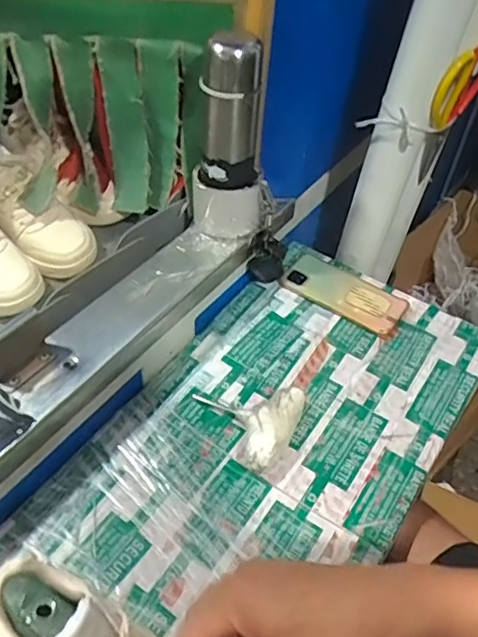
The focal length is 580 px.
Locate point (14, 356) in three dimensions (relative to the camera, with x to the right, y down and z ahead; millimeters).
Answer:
(-229, 39, 589)

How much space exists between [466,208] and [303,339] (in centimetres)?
89.8

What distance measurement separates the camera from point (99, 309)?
649 mm

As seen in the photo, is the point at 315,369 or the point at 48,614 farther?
the point at 315,369

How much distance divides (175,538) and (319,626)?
0.26 meters

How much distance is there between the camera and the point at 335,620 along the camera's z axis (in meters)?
0.32

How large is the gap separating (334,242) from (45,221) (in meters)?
0.48

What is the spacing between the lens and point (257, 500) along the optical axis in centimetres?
59.0

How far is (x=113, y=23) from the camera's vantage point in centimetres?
68.2

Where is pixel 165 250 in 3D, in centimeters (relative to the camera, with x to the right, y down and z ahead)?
(-9.3, -8.7, 74.2)

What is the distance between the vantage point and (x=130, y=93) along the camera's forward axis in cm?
71.8

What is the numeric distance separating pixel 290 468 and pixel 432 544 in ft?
0.53

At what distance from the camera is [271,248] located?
0.77 metres

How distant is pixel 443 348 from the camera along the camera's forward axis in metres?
0.75

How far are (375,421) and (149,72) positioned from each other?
0.50 meters

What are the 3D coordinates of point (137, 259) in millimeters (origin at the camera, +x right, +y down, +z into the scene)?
(-134, -77, 770)

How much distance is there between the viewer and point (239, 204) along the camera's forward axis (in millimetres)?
732

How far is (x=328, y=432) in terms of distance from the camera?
657mm

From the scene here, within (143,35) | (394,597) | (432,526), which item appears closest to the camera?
(394,597)

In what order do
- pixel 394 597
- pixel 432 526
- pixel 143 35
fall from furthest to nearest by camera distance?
pixel 143 35
pixel 432 526
pixel 394 597

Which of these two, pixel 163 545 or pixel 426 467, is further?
pixel 426 467

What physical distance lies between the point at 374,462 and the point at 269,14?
20.18 inches

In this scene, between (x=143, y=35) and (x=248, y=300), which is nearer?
(x=143, y=35)
